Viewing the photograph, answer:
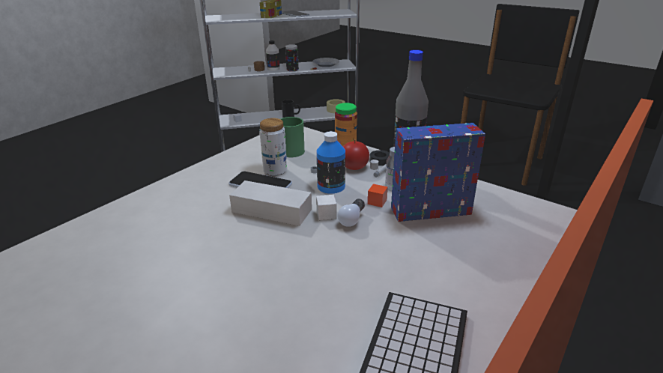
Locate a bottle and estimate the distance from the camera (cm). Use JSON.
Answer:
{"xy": [330, 165], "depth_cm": 105.6}

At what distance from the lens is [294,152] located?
1.256m

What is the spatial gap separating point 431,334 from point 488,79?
7.435 ft

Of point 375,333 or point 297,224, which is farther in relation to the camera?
point 297,224

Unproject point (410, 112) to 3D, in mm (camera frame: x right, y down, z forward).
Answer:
(185, -172, 1078)

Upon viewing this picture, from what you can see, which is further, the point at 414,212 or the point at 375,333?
the point at 414,212

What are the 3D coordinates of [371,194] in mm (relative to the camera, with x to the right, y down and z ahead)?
(90, 17, 1034)

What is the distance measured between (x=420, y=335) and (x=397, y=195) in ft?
1.135

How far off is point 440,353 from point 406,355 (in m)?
0.051

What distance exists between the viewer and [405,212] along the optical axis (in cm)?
97.9

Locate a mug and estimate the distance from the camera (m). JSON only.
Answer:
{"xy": [294, 136], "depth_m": 1.233}

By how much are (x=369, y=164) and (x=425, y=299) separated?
505 millimetres

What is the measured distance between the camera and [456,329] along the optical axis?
0.706m

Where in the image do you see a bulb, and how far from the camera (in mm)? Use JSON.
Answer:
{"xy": [350, 213], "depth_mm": 949}

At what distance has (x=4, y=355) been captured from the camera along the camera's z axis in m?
0.695

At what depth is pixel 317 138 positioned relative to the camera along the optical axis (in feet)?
4.485

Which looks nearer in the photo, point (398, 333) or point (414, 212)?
point (398, 333)

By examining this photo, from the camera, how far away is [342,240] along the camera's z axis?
3.069 feet

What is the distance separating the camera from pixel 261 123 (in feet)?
3.671

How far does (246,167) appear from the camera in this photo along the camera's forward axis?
1.214 meters

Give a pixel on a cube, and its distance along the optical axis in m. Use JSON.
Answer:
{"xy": [326, 207], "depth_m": 0.982}
